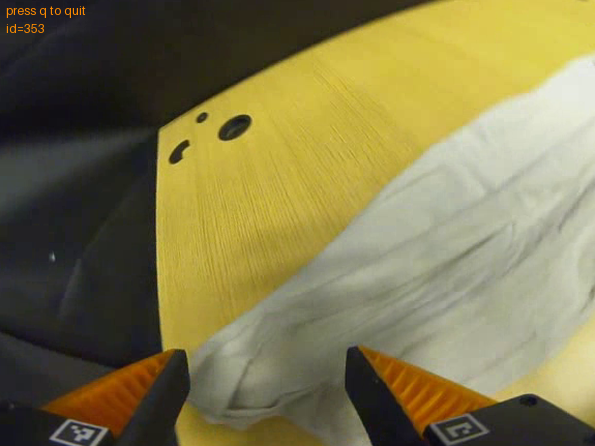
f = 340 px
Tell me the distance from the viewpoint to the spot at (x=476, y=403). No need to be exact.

0.08 m, roughly.

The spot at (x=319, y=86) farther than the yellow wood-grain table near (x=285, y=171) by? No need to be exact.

0.08 m behind.

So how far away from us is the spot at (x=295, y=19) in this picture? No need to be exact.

0.44 m from the camera.

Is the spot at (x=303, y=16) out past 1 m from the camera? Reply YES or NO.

NO

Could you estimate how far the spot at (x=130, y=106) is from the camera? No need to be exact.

Roughly 0.47 m from the viewpoint.

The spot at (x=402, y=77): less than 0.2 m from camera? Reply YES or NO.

NO

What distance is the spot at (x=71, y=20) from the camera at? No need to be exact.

Roughly 0.28 m from the viewpoint.

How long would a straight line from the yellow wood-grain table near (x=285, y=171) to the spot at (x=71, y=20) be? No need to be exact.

It's about 0.37 m.

